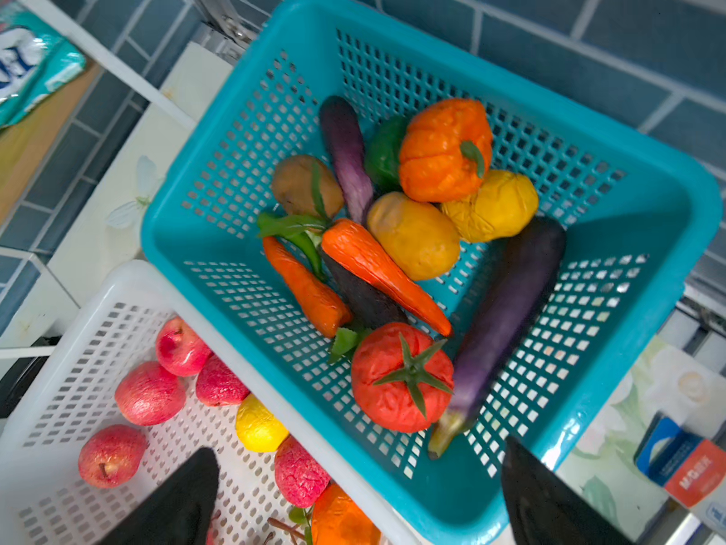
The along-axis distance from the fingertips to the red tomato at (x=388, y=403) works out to 88 mm.
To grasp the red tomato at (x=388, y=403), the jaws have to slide right.
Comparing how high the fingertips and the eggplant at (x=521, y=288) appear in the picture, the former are lower.
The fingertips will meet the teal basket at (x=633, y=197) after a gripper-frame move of 191 mm right, 44 mm up and 146 mm forward.
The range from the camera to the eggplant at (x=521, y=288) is 247 mm.
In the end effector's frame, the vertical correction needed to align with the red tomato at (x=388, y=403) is 72 mm down.
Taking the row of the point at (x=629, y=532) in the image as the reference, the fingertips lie above it.
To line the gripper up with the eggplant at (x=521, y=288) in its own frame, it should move 137 mm right and 26 mm down.
